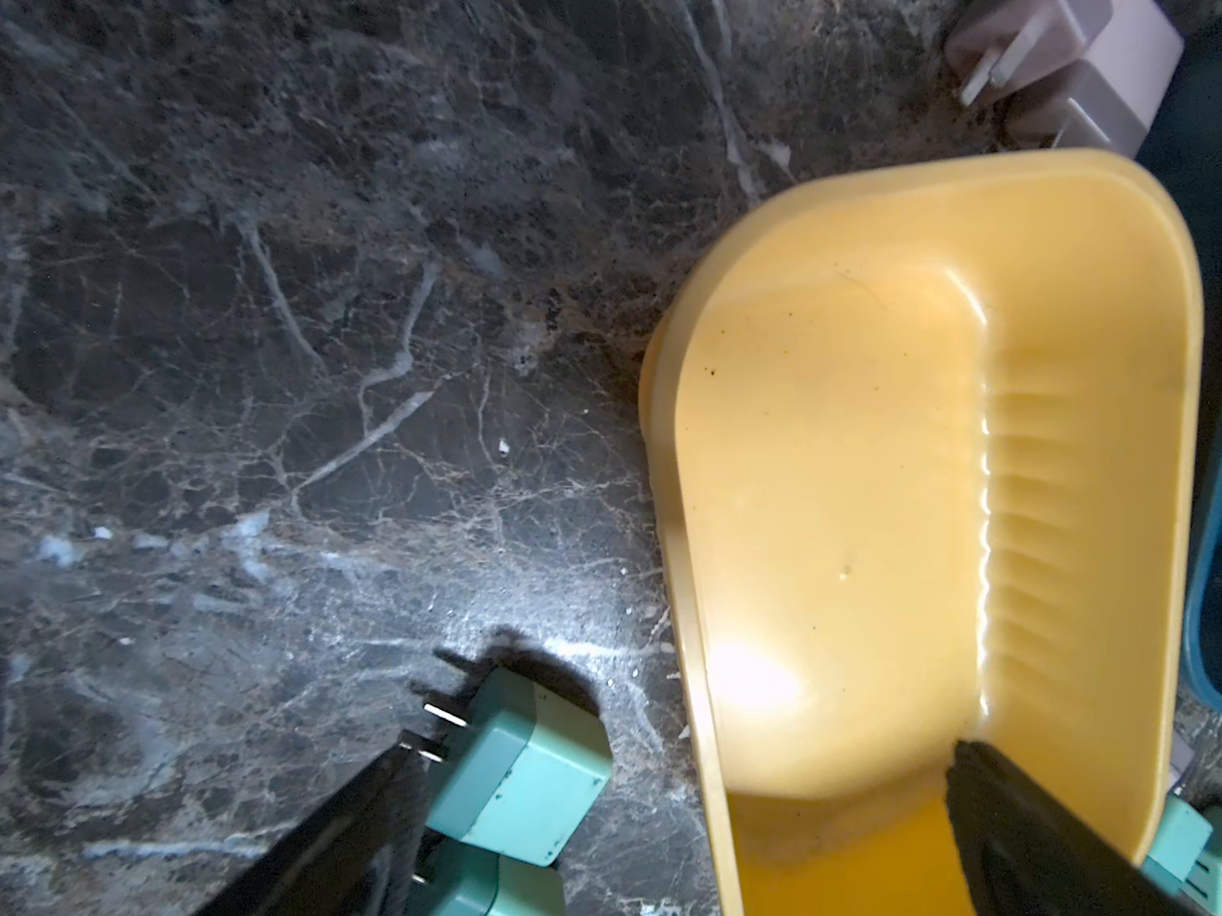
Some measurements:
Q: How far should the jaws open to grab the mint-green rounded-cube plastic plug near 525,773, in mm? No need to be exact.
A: 47
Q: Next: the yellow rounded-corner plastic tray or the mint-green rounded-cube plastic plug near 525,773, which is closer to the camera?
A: mint-green rounded-cube plastic plug
